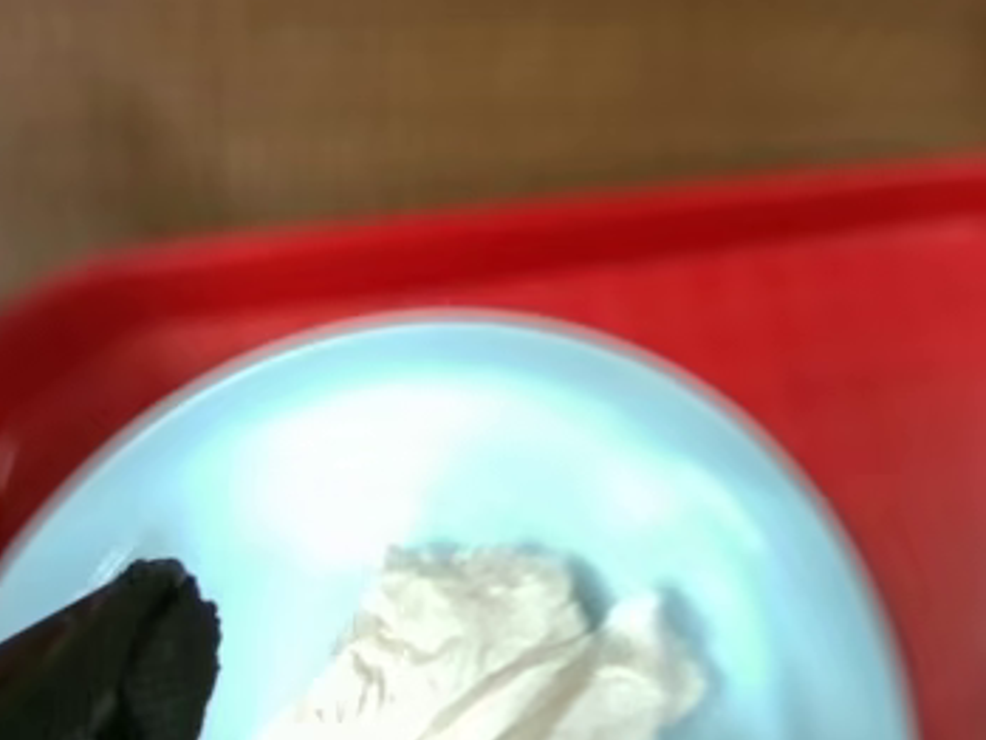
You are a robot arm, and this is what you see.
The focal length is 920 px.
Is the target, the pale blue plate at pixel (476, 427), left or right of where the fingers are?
Left, I think.
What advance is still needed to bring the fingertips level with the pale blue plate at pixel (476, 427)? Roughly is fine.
The pale blue plate at pixel (476, 427) is 4 inches ahead.
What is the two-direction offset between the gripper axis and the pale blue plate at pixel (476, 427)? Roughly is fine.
To line the gripper up with the pale blue plate at pixel (476, 427) in its own frame, it should move 1 inch left and 2 inches down.
